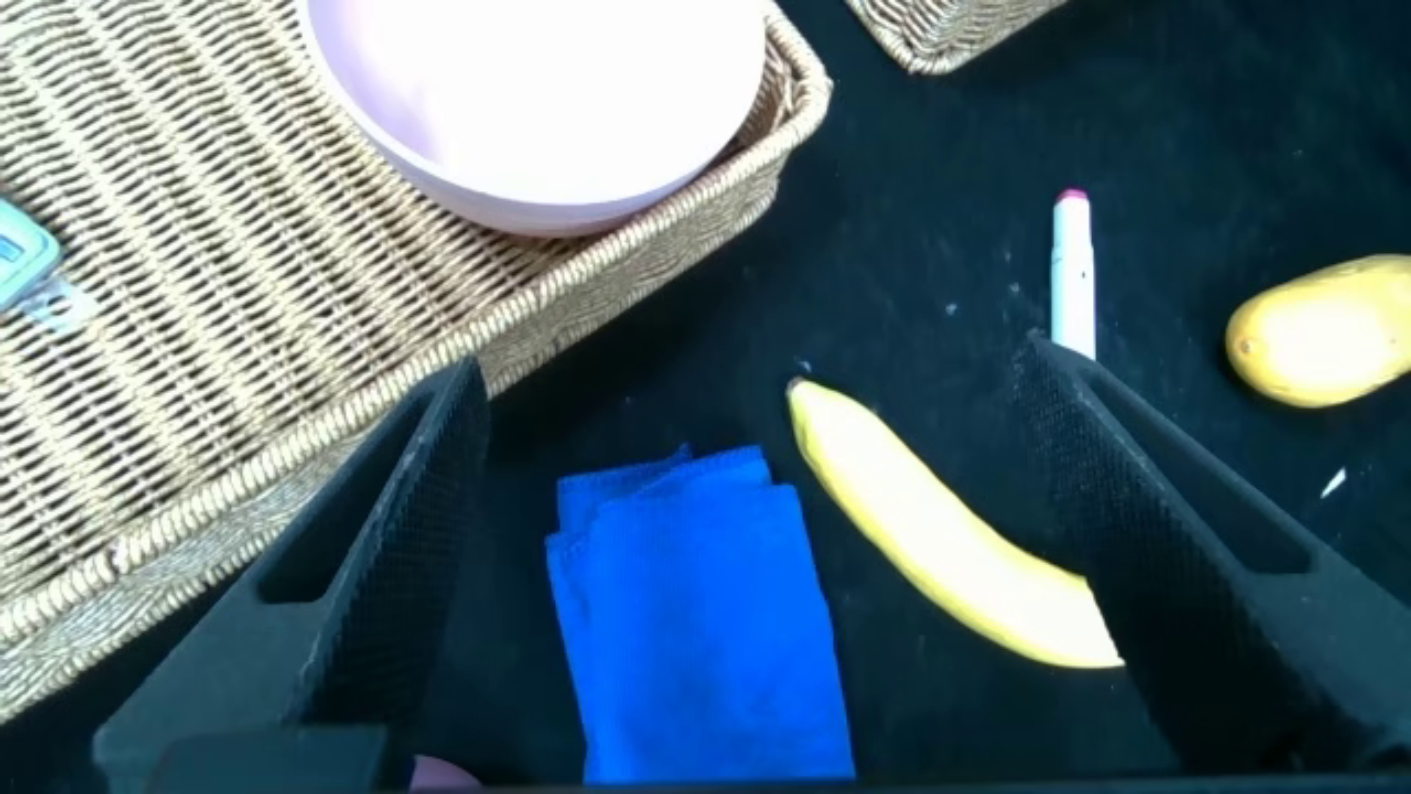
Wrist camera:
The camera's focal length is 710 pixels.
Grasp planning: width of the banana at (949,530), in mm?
About 36 mm
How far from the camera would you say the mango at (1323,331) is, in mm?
About 307 mm
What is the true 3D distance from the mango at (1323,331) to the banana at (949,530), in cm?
About 19.9 cm
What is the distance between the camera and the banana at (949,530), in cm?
About 26.7 cm
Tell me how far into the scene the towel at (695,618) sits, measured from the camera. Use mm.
About 232 mm
